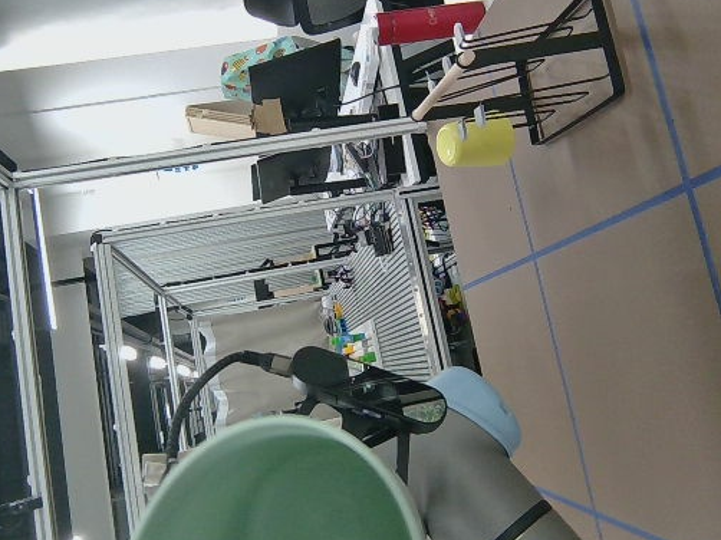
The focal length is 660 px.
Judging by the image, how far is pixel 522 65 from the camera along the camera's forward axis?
3.210ft

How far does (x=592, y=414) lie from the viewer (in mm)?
976

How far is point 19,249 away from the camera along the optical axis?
1.377m

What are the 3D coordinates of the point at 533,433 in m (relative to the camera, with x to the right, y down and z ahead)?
(0.311, 0.294, 1.216)

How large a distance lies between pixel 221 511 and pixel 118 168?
1.363m

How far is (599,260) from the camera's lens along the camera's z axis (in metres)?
0.877

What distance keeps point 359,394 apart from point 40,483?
121.6 cm

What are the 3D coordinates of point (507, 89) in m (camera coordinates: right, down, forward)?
(0.234, -0.288, 1.061)

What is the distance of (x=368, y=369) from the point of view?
0.392 meters

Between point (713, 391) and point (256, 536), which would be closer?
point (256, 536)

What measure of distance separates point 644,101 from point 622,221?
0.151 m

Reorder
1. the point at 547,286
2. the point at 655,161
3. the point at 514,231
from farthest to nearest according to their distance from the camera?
1. the point at 514,231
2. the point at 547,286
3. the point at 655,161

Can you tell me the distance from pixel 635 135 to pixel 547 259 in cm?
30.6

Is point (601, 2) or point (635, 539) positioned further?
point (635, 539)

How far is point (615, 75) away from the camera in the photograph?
75.4cm

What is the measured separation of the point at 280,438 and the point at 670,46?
616 mm

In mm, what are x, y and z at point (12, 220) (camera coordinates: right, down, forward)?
(-743, -106, 1381)

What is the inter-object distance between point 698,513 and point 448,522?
1.515 feet

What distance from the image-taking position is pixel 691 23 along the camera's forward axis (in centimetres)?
63.0

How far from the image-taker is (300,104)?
7.774 feet

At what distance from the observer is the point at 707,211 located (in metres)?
0.659

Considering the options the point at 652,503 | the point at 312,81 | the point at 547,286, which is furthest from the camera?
the point at 312,81

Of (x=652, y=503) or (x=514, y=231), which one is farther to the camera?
(x=514, y=231)
